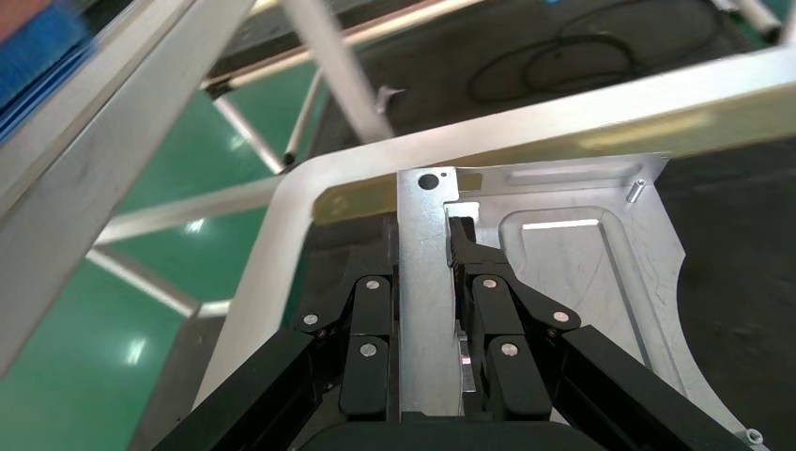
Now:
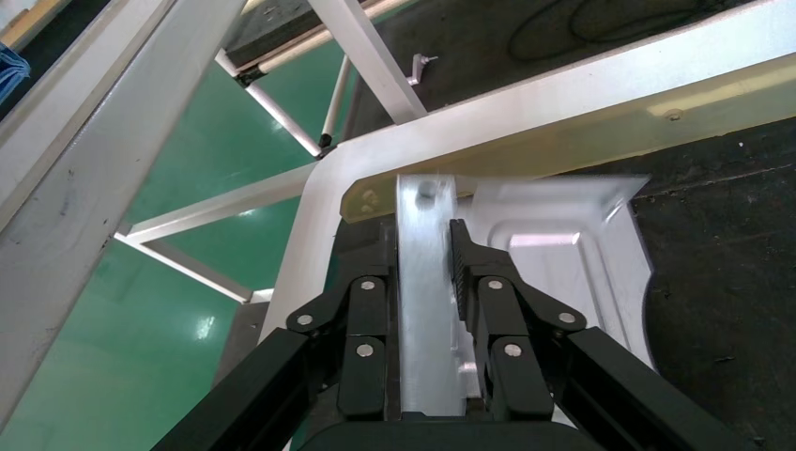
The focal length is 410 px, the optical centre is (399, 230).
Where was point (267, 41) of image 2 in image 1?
[241, 58]
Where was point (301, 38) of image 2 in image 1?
[277, 58]
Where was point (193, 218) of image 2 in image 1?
[155, 221]
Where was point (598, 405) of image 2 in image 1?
on the gripper
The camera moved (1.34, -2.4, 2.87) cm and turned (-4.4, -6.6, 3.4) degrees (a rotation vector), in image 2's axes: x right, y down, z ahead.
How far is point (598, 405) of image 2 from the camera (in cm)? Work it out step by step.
In image 1: it moves with the camera, so can't triangulate
Depth ~ 9.3 cm
